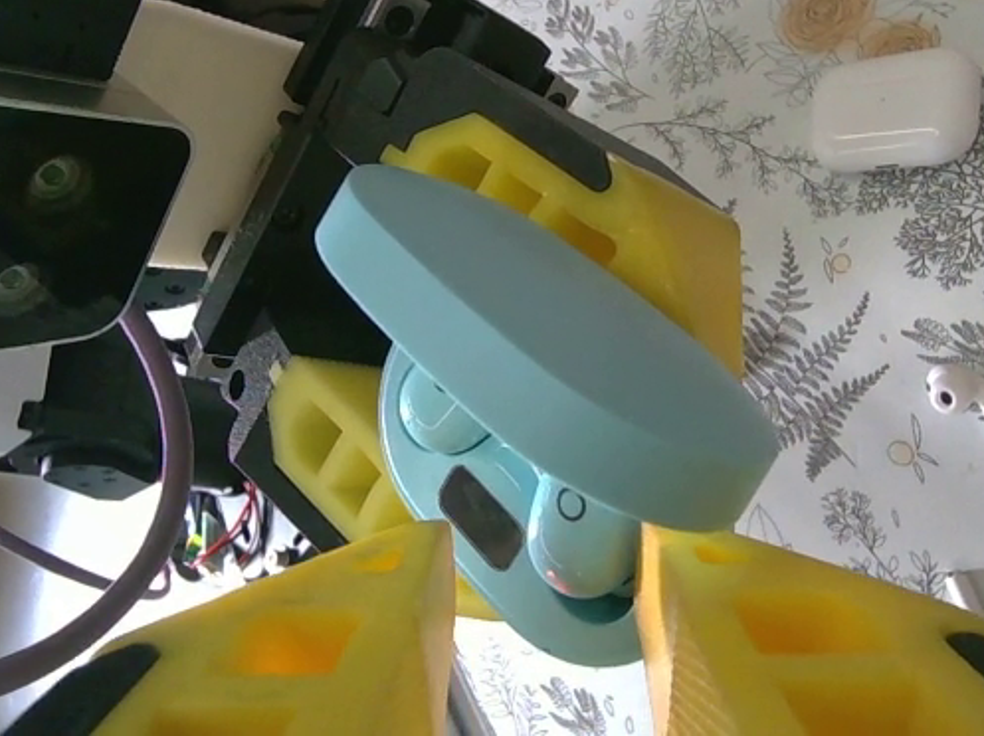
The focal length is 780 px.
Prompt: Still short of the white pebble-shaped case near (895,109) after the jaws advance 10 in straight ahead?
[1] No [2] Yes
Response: 1

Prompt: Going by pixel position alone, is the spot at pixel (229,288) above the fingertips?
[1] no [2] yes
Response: 2

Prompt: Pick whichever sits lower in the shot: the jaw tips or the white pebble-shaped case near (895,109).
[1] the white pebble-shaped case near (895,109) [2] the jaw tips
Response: 2

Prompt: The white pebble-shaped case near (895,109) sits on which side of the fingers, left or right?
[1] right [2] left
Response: 1

